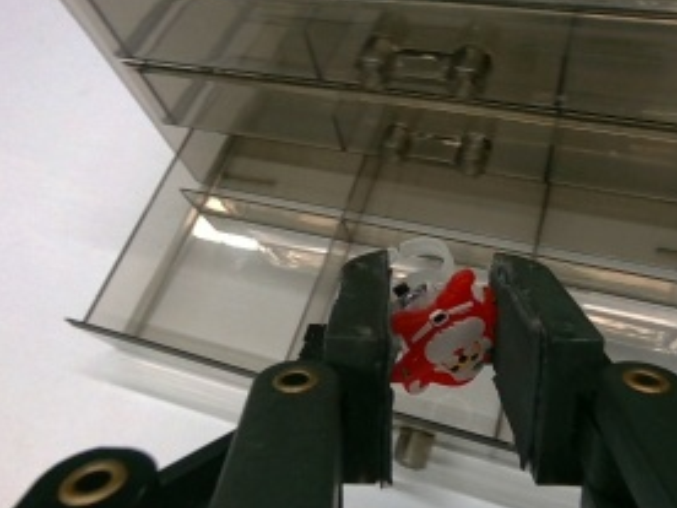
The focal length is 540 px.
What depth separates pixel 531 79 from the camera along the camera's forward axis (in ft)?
0.443

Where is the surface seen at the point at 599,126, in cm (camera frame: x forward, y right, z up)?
(13.7, 7.0, 3.4)

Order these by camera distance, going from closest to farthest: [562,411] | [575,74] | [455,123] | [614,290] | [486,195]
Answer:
[562,411] < [575,74] < [455,123] < [614,290] < [486,195]

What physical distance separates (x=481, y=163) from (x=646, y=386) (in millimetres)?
107

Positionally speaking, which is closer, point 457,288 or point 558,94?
point 457,288

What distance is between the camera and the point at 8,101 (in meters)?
0.321

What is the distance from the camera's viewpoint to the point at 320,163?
24.2cm

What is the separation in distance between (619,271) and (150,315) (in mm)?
182

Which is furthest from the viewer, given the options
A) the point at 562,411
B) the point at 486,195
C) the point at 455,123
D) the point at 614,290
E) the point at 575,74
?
the point at 486,195

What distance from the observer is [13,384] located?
0.223m

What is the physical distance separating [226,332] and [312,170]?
8.0cm

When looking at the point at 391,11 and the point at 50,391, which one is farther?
the point at 50,391

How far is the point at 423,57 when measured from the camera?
14.0 centimetres

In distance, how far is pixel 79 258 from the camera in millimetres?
248

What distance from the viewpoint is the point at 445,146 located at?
0.165 metres

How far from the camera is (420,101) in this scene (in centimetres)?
15.6

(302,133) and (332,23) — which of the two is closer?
(332,23)

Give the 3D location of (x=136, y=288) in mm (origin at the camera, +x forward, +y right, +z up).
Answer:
(219, -79, -14)

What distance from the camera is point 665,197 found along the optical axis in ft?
0.500

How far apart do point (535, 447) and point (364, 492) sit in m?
0.109

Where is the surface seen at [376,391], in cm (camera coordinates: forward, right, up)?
(7.2, 0.5, -1.9)

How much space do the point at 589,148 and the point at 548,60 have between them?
1.28 inches

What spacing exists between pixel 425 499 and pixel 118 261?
13.7cm
